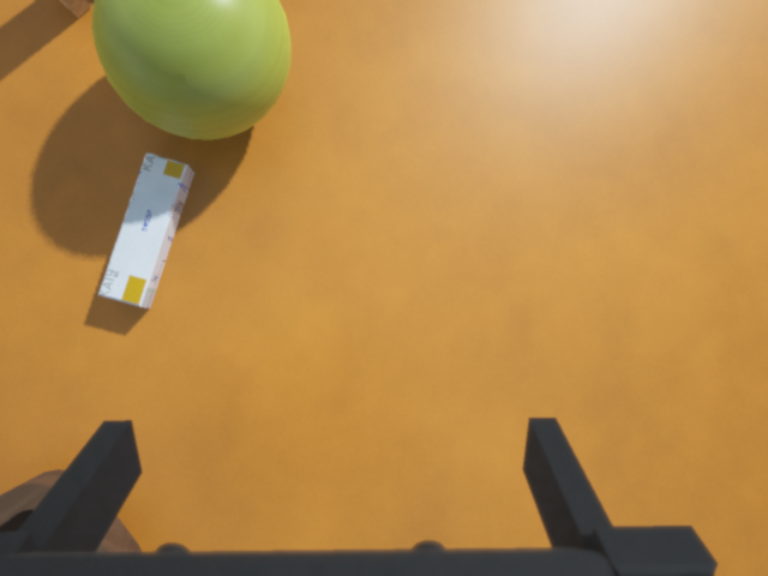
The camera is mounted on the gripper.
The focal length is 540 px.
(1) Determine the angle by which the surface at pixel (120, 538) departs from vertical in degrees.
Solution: 0
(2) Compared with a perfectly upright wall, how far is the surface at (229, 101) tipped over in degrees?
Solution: 26
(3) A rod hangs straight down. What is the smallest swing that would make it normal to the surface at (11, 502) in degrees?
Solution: 0
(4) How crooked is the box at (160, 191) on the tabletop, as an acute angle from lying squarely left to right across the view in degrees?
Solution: 74
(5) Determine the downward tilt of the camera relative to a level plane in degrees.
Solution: 82
